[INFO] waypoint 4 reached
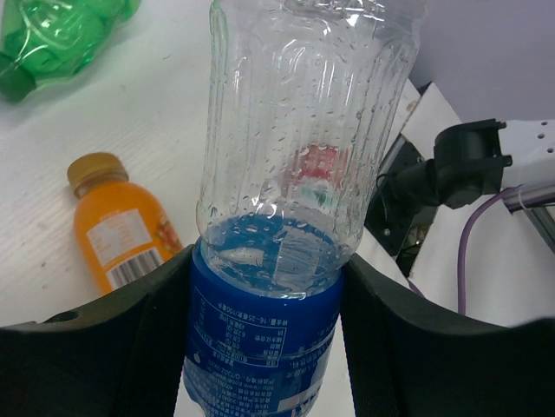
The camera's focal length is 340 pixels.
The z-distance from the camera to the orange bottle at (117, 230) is 22.0 cm.
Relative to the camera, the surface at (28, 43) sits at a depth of 23.5 cm.
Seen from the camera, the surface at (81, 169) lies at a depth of 24.4 cm.
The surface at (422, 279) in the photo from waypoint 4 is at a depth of 48.4 cm.
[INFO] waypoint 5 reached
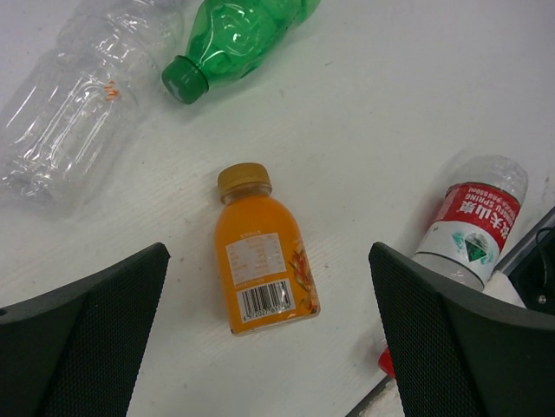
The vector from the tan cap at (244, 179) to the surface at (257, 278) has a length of 7.4 cm.
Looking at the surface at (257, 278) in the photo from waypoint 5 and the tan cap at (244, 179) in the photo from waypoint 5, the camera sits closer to the surface at (257, 278) in the photo from waypoint 5.
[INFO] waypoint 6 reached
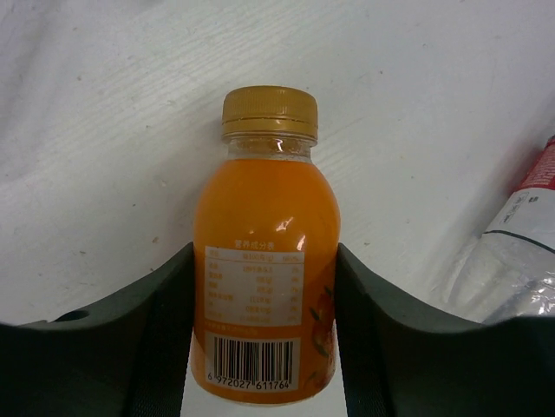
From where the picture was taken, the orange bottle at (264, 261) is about 11.2 cm away.
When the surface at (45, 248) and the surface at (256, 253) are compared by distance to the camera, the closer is the surface at (256, 253).
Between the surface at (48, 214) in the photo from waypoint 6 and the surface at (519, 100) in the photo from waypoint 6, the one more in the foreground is the surface at (48, 214) in the photo from waypoint 6.
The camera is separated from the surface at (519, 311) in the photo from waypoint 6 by 20.5 cm.
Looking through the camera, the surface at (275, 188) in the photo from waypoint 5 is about 29.2 cm away.
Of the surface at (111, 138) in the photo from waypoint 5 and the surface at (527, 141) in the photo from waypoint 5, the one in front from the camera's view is the surface at (111, 138) in the photo from waypoint 5.
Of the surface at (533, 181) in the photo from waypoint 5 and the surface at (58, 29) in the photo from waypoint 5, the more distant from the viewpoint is the surface at (533, 181) in the photo from waypoint 5.
